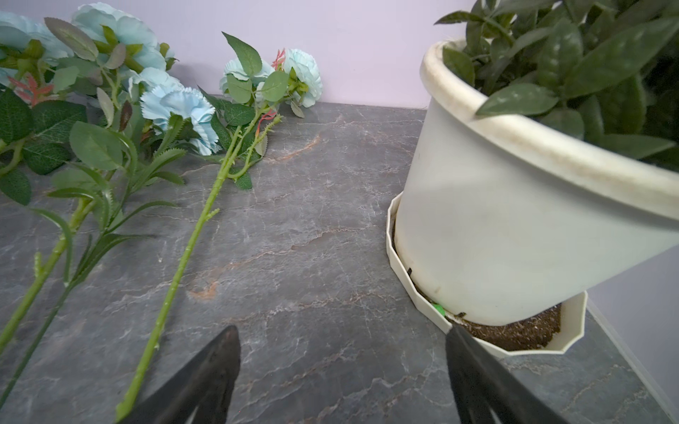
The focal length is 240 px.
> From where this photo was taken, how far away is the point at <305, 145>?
From where the picture was taken, the point at <305, 145> is about 31.0 cm away.
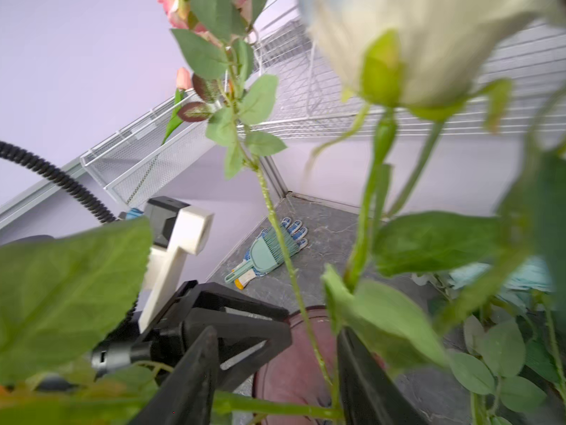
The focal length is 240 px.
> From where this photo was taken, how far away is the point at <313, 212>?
From where the picture was taken, the point at <313, 212> is about 65.0 cm away.
